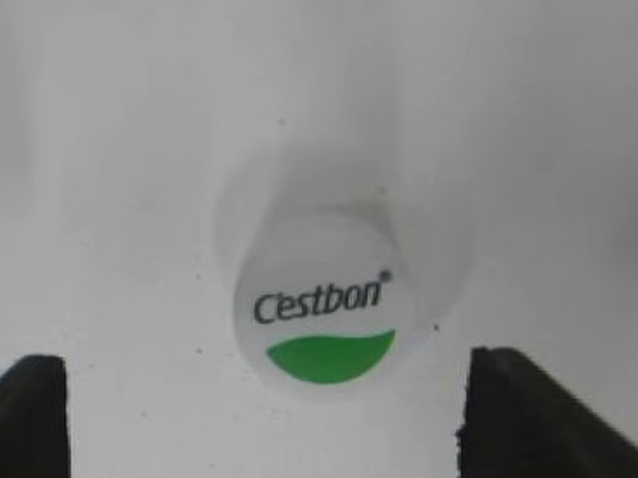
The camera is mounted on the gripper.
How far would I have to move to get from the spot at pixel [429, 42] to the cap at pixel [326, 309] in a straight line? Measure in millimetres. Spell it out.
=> Forty-three millimetres.
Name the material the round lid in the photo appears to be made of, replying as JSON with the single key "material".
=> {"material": "plastic"}
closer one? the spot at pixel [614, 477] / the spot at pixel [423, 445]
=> The spot at pixel [614, 477].
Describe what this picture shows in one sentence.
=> A bottle with a white C'estbon cap marked with a green shape is seen from above on a pale surface, with dark gripper fingers at the lower corners.
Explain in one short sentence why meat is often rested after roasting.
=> Resting lets the juices settle back into the meat, so less is lost when it is sliced.
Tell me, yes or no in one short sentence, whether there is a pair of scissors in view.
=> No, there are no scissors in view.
